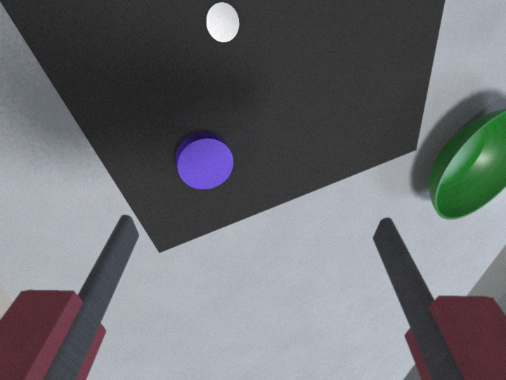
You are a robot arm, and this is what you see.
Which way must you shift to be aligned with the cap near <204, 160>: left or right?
Left
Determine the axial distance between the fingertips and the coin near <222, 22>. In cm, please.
11.5 cm
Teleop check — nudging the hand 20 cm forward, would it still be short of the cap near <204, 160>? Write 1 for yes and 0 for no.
0
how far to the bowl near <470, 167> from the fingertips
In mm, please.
348 mm
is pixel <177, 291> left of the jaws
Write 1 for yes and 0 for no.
1
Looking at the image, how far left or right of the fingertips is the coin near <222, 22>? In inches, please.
Left: 0.8 in
